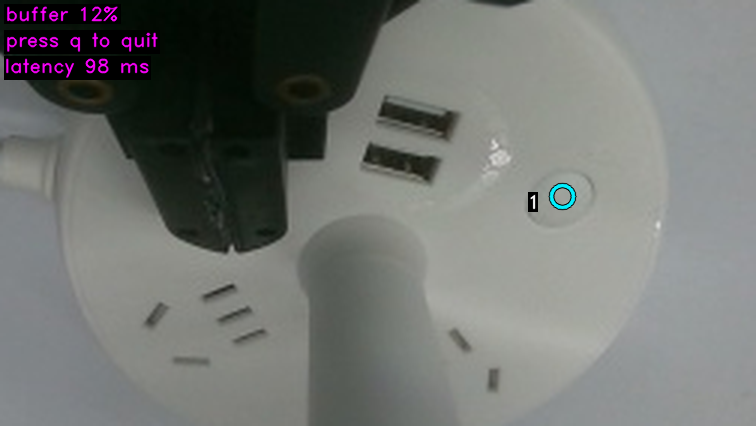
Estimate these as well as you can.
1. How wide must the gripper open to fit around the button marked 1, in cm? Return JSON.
{"estimate_cm": 1.2}
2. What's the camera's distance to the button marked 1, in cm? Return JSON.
{"estimate_cm": 11.9}
